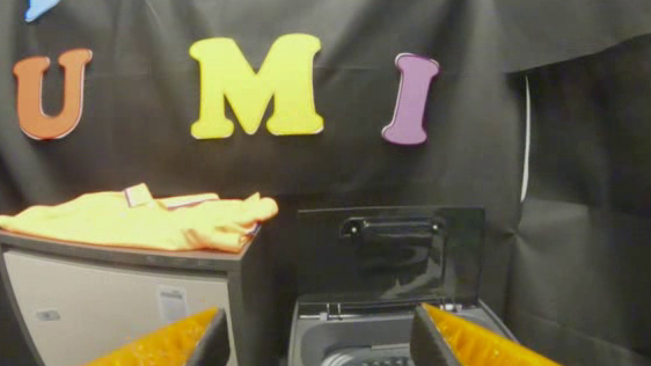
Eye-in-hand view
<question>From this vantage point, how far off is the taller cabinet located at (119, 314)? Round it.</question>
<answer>41 cm</answer>
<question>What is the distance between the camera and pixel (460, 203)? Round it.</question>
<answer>108 cm</answer>
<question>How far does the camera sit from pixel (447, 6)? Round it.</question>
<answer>97 cm</answer>
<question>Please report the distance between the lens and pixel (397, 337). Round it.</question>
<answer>66 cm</answer>
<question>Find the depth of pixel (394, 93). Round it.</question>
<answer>102 cm</answer>
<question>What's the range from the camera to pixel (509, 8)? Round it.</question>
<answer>89 cm</answer>
